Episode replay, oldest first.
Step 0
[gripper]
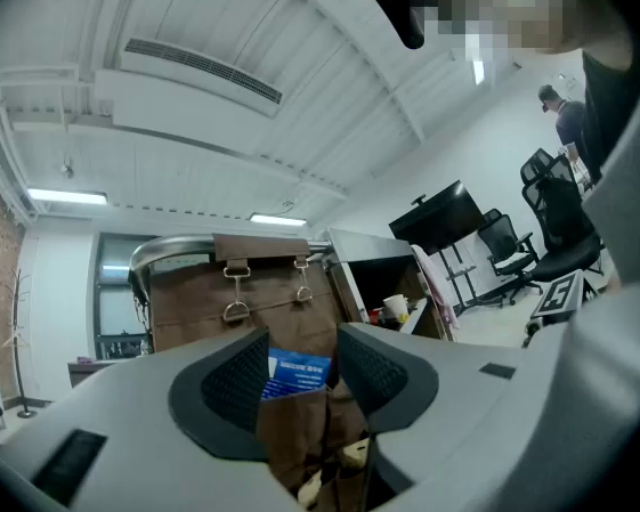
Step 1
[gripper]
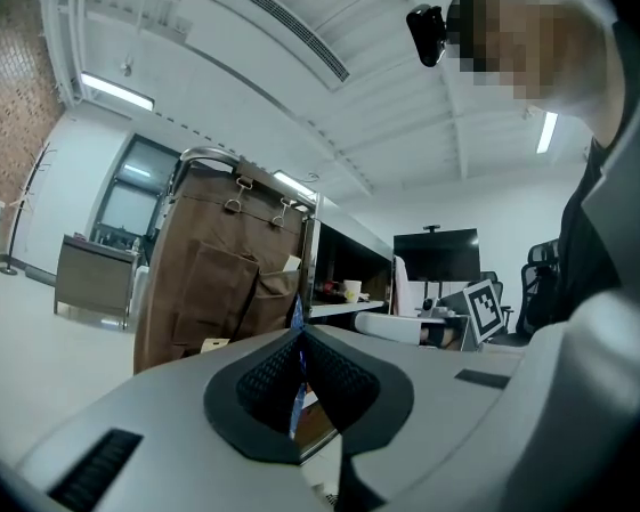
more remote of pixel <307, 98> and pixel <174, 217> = pixel <307, 98>
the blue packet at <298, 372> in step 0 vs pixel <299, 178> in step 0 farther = pixel <299, 178> in step 0
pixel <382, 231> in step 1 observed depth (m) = 3.2
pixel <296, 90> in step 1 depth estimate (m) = 1.3
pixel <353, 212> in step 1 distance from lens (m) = 3.7
